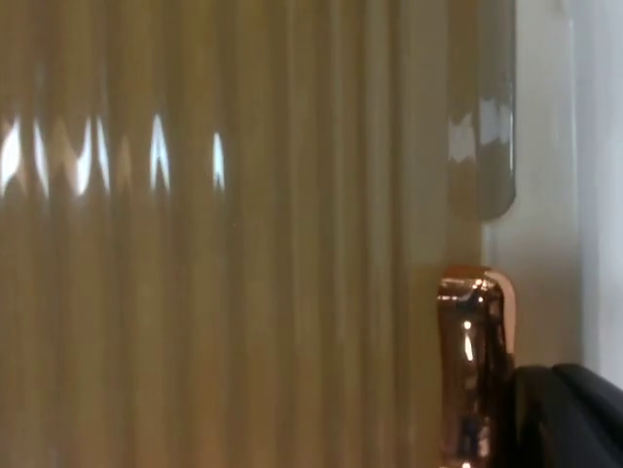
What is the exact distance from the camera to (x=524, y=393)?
12.6 centimetres
